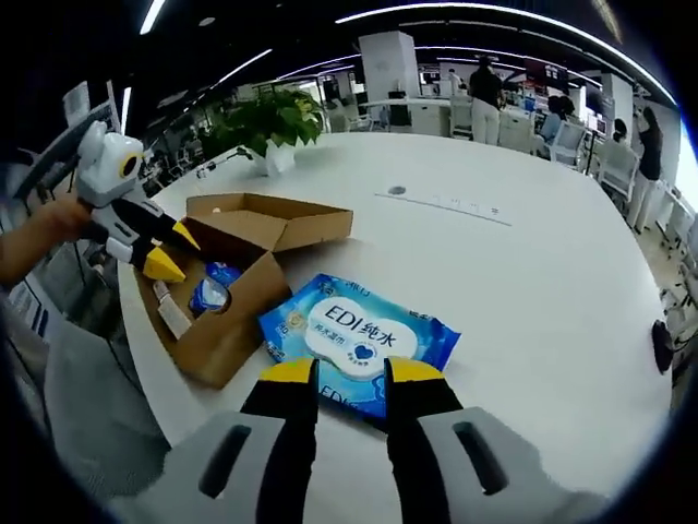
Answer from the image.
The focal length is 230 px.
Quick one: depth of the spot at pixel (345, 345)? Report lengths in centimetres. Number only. 19.2
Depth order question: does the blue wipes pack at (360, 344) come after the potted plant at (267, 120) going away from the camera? no
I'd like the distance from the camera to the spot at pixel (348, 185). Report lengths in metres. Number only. 0.541
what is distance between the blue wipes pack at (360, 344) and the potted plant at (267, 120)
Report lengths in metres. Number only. 0.656
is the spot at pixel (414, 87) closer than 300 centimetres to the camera no
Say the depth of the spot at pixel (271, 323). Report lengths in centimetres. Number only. 21.4
